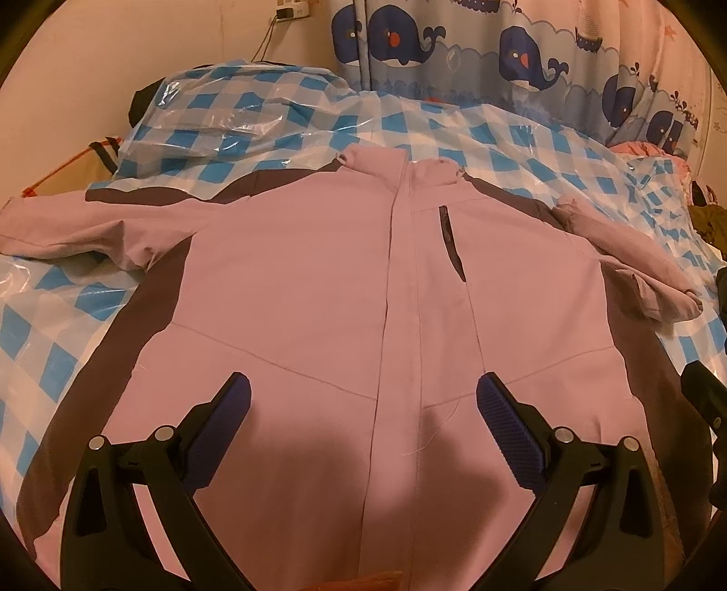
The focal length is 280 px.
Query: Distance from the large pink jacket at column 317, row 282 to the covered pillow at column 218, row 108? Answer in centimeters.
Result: About 48.1 centimeters.
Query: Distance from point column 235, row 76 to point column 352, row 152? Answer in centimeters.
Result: About 40.2 centimeters.
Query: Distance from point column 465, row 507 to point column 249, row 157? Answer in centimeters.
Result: About 57.3 centimeters.
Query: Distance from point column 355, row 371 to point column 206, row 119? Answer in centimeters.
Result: About 55.1 centimeters.
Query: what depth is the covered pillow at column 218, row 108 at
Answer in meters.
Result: About 0.424 meters.
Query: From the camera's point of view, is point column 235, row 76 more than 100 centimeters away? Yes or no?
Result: No.
